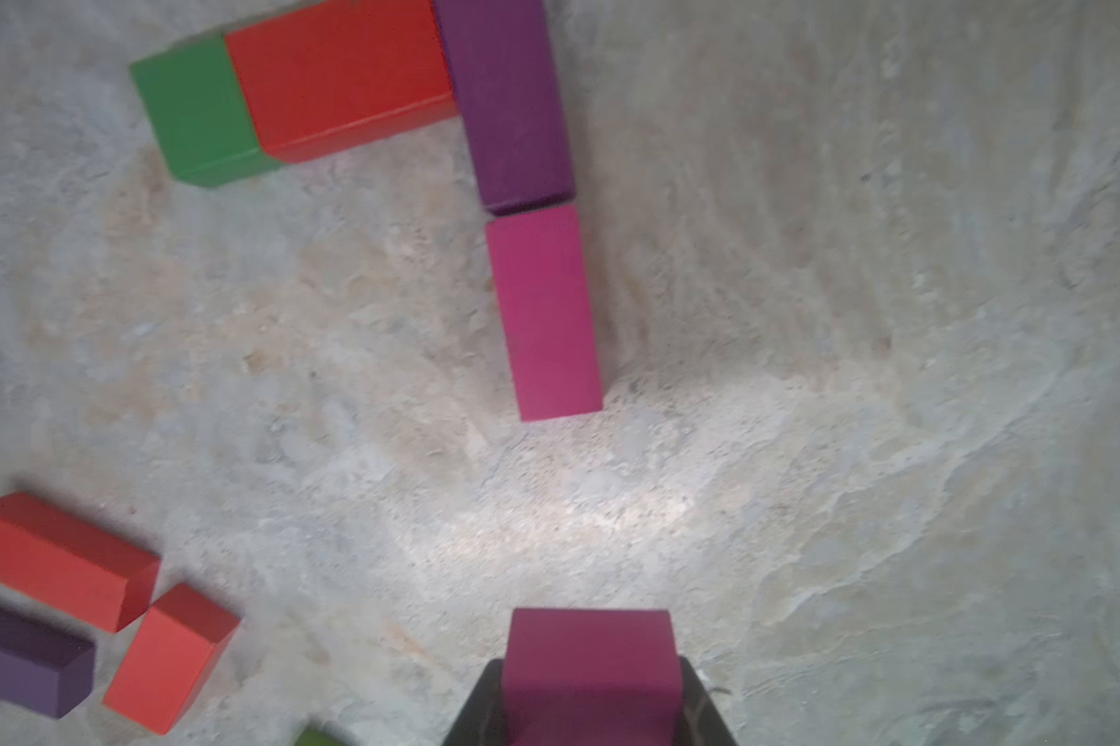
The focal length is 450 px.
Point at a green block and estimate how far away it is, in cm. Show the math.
Position in the image: (194, 111)
Edges: (155, 137), (244, 99)
Apparent span = √((244 − 155)² + (137 − 99)²) = 97 px
True span ≈ 3.0 cm
Distance from the camera = focal length × true span / apparent span = 450 × 3.0 / 97 = 13.9 cm
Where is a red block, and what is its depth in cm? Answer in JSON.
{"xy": [343, 74], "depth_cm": 12.9}
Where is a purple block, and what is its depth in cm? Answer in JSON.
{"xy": [512, 104], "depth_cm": 12.8}
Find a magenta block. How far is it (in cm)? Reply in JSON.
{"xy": [549, 310], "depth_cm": 14.3}
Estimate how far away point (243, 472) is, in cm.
18.1
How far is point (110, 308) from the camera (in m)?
0.17
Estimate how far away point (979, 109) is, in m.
0.14
